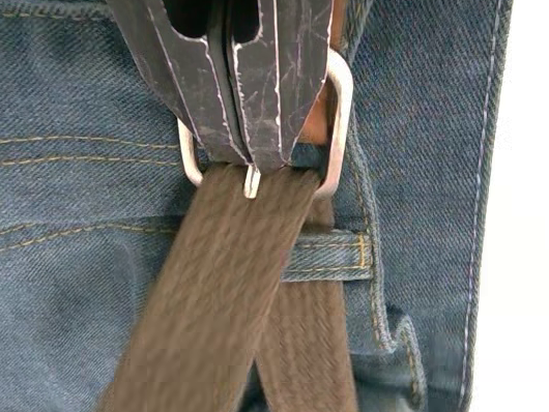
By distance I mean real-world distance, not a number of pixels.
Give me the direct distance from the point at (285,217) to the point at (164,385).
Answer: Approx. 1.9 inches
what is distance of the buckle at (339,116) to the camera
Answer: Approx. 3.6 inches
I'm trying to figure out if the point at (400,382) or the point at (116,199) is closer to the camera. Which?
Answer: The point at (116,199)
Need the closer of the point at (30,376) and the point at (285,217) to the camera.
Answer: The point at (285,217)
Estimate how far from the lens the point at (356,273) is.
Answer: Approx. 4.5 inches
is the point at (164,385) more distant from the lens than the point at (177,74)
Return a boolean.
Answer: True
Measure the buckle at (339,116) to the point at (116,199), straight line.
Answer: Approx. 2.6 inches
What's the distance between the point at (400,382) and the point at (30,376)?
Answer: Approx. 5.5 inches
